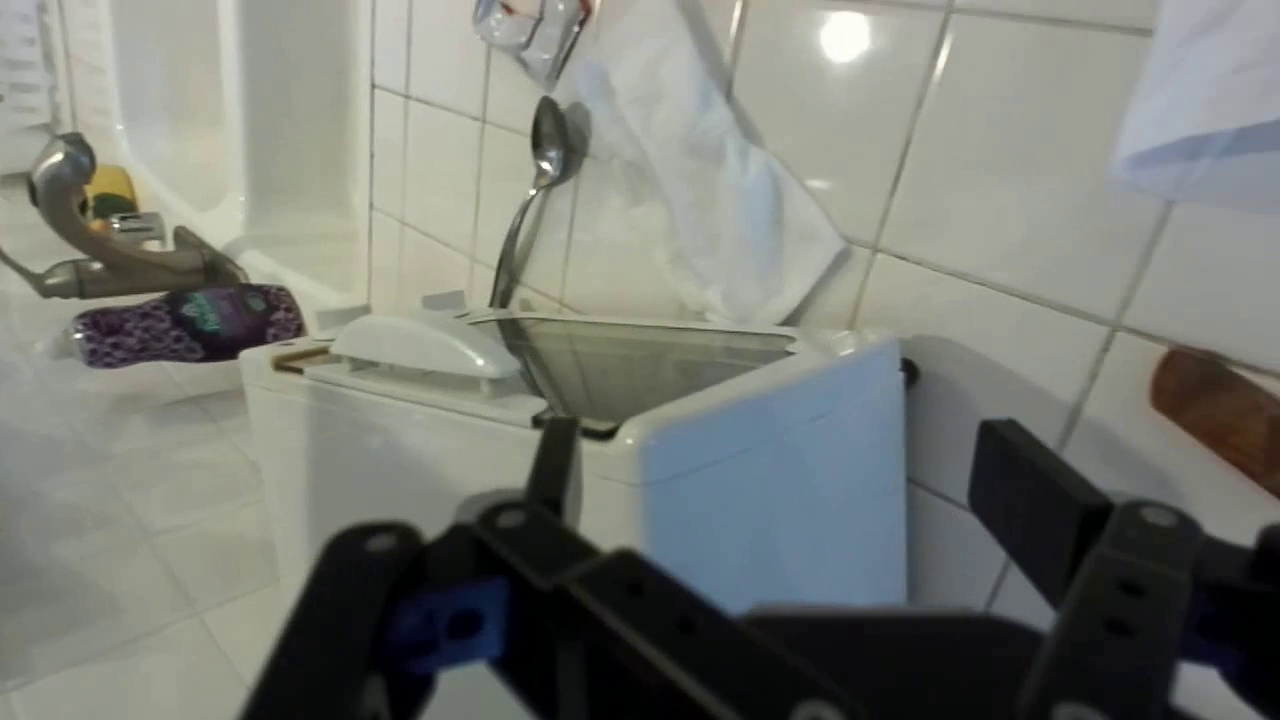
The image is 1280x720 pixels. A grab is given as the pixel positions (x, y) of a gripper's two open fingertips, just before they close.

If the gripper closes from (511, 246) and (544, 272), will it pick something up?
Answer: No

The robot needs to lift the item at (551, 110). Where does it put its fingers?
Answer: [[517, 188], [556, 217]]

